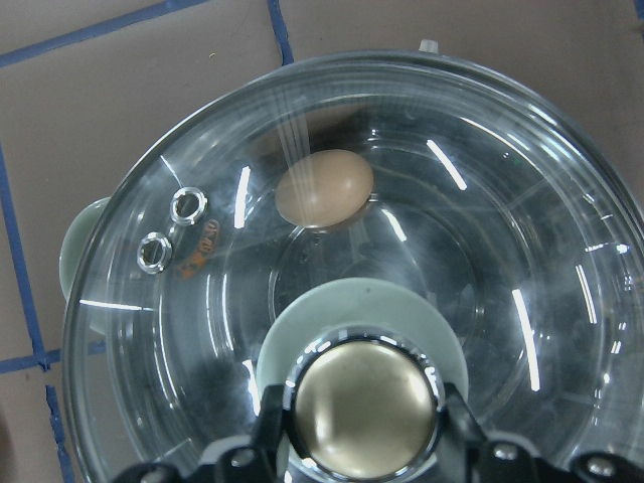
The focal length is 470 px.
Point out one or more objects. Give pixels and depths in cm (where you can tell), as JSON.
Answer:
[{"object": "beige-gold knob", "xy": [364, 406], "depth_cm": 13.6}, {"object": "glass", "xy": [483, 236]}]

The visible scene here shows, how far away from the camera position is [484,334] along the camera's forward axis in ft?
0.90

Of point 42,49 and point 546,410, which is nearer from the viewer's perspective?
point 546,410

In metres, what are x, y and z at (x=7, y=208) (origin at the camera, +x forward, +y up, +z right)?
(0.366, 0.024, -0.253)

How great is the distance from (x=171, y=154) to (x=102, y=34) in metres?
0.22

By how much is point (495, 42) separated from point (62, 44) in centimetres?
32.6

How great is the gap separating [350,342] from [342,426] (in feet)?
0.08

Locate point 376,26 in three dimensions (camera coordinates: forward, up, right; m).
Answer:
(0.329, 0.150, 0.035)

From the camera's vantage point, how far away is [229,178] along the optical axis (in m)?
0.23

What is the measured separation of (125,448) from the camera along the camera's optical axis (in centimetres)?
20.0

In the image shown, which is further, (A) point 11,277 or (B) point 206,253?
(A) point 11,277

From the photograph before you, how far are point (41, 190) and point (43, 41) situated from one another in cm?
11.7

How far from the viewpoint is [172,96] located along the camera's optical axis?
0.35 metres

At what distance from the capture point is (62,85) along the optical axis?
36.0 cm

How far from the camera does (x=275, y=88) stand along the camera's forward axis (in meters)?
0.20

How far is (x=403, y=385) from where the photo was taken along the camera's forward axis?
13.7cm

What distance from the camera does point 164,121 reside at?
0.35 m

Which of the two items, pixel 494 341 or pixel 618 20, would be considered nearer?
pixel 494 341
